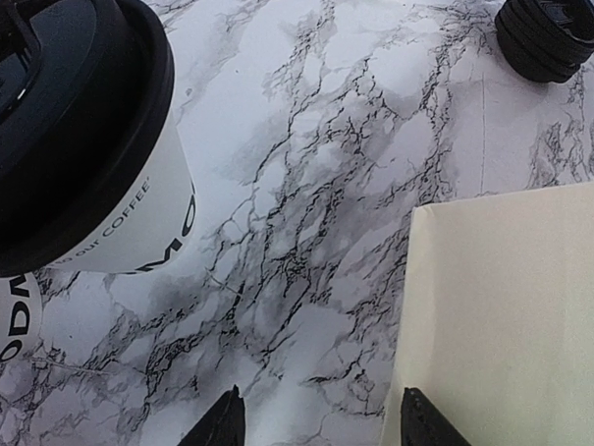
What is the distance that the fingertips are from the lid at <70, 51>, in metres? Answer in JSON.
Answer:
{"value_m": 0.114}
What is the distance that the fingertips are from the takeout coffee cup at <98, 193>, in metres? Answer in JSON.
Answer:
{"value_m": 0.085}
